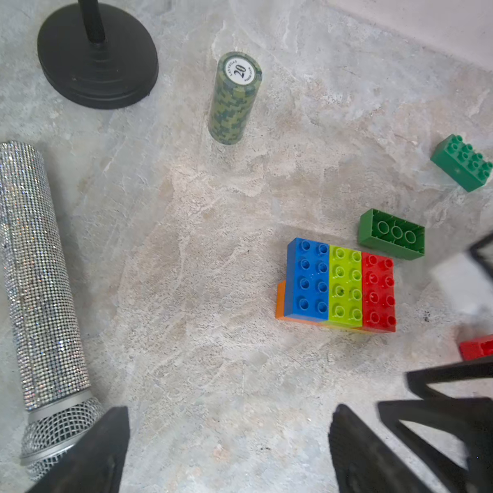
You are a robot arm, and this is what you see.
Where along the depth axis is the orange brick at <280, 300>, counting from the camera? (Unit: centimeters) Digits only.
24.8
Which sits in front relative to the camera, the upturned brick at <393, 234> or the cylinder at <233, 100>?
cylinder
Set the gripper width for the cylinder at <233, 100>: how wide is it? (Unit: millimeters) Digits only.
38
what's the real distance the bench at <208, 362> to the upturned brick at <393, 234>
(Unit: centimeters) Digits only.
22.3
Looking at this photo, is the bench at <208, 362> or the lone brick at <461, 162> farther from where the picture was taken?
lone brick
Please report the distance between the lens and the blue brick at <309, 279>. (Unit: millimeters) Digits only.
229
